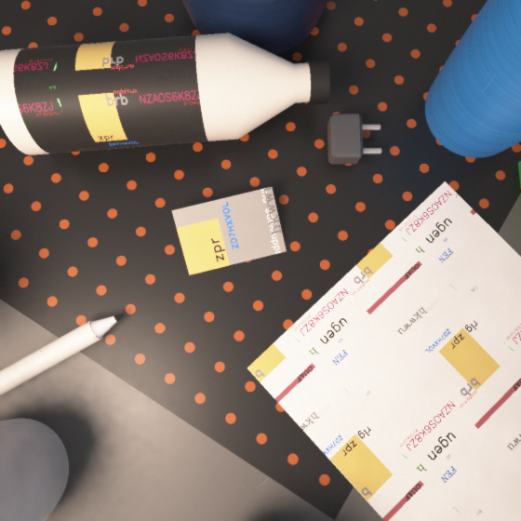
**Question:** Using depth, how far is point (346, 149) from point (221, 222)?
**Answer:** 11 cm

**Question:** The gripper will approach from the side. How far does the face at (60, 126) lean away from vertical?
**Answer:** 36°

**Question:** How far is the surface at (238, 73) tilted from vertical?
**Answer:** 60°

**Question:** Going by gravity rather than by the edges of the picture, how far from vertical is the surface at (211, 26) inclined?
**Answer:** 6°

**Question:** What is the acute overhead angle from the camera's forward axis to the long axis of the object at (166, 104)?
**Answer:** 86°

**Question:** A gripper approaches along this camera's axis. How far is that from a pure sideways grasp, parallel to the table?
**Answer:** 83°

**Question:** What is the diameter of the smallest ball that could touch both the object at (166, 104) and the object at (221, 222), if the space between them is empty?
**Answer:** 4 cm

